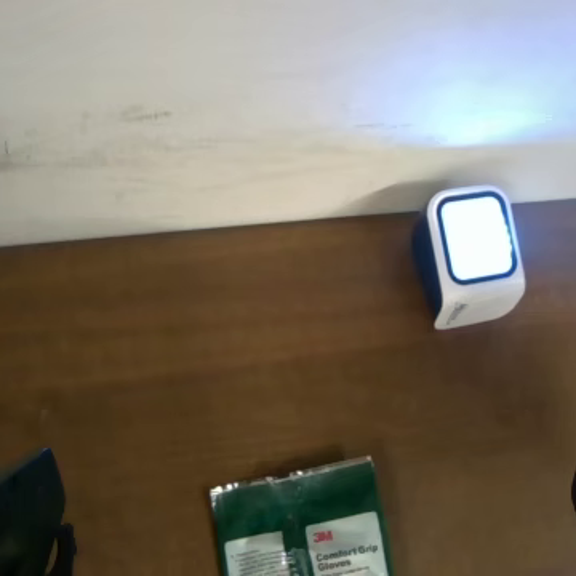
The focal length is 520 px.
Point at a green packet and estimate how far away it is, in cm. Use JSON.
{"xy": [300, 522], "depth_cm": 43.8}
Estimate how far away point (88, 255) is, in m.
0.524
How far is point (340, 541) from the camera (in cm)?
42.9
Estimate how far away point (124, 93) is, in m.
0.365
